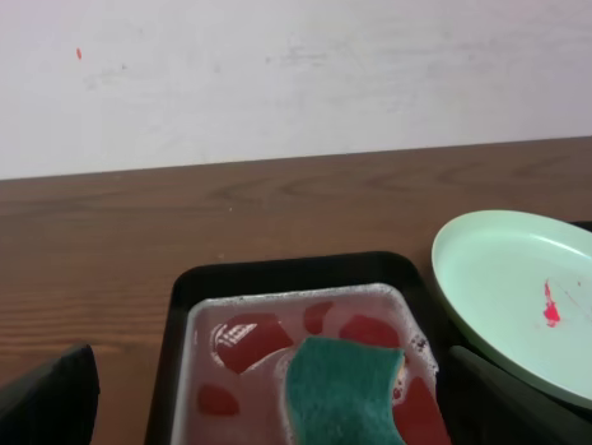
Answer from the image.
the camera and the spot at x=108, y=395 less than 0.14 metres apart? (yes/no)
No.
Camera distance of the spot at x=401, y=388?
0.264 metres.
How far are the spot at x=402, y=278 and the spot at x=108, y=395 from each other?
0.232 metres.
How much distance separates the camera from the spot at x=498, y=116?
0.623 metres.
